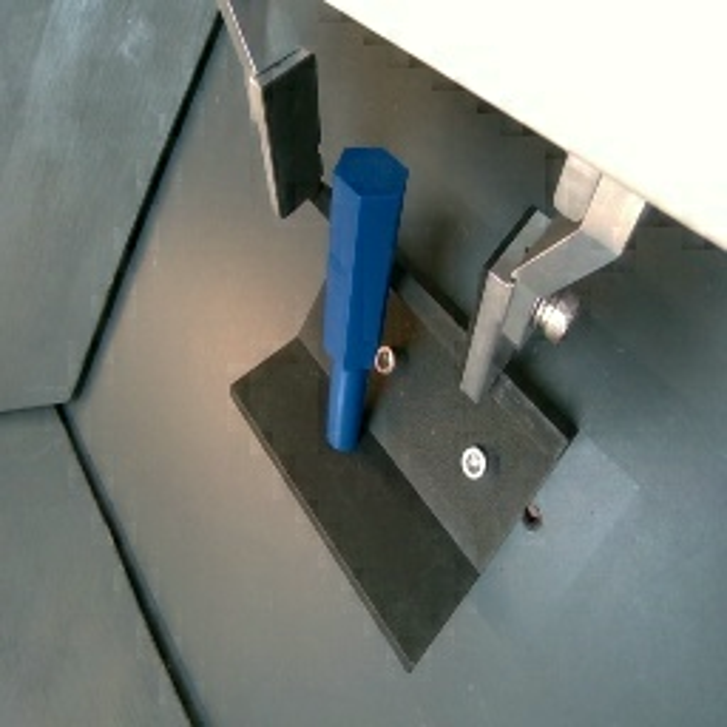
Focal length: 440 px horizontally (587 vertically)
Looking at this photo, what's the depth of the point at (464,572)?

177 mm

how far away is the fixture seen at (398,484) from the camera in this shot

193 mm

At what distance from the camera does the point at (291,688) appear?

229 mm

